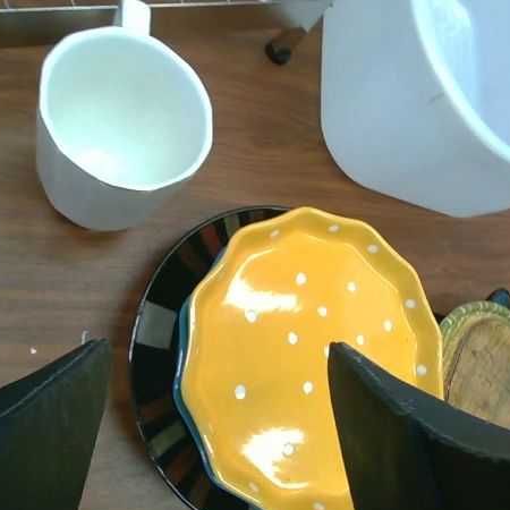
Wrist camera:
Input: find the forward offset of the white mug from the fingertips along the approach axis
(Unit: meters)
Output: about 0.152 m
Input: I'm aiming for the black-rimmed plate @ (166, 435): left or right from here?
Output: left
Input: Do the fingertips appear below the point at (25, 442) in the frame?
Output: no
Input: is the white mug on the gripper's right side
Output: no
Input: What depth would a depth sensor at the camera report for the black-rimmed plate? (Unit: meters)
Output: about 0.259 m
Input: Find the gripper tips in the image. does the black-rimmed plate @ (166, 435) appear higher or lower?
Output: lower
